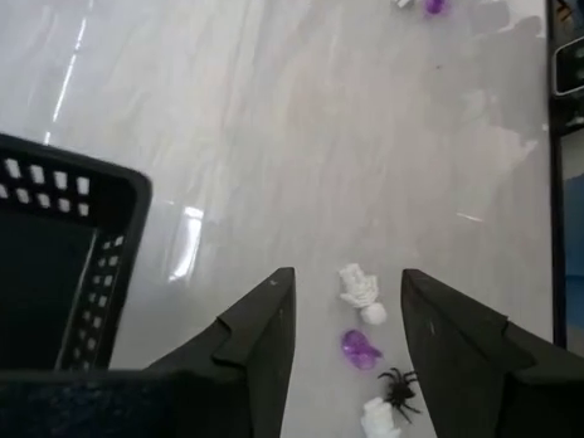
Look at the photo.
Prompt: How far am I from the black basket at (9, 275), measured at the fingertips? Report lengths in metres.
Response: approximately 0.137 metres

Prompt: distance gripper fingertips→the black spider at (397, 390)? Report lengths in metres.
Response: approximately 0.144 metres

